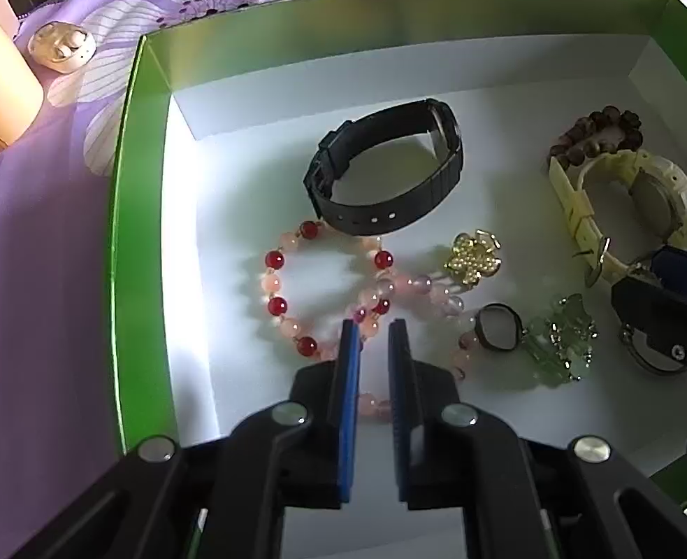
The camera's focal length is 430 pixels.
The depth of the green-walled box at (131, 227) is 12.3 cm.
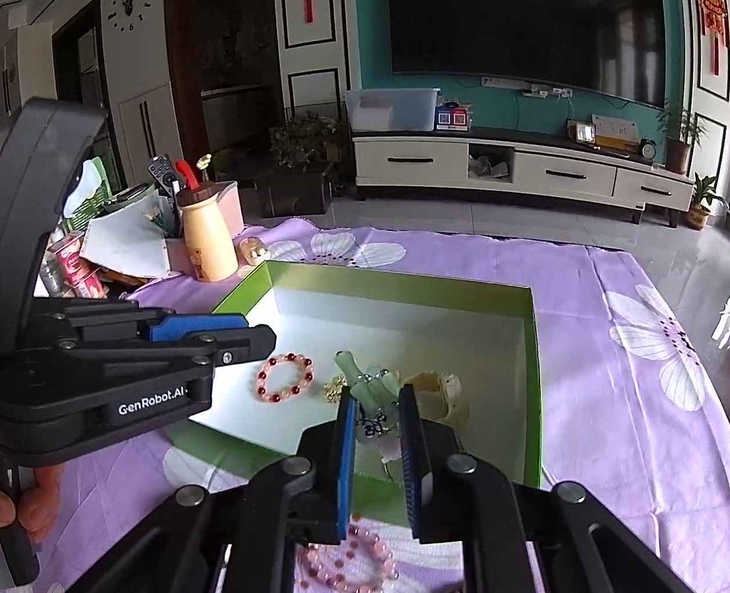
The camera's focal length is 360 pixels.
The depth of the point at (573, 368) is 31.0 cm.
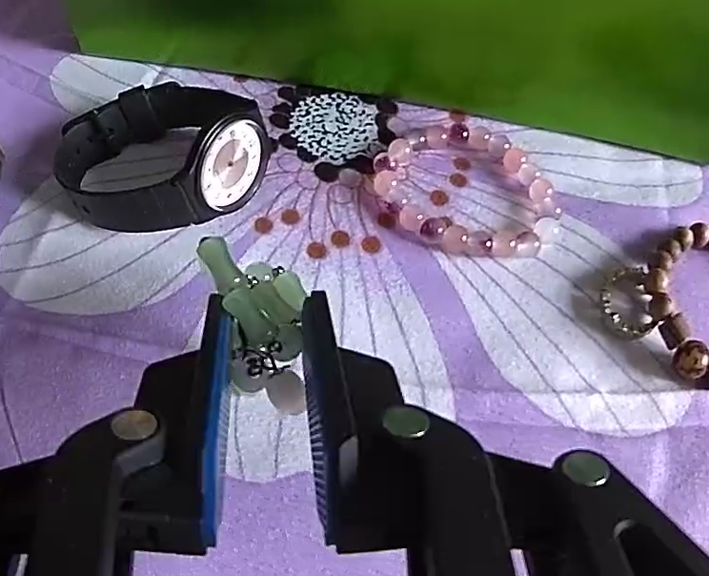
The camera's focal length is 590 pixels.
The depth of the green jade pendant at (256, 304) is 12.1 cm.
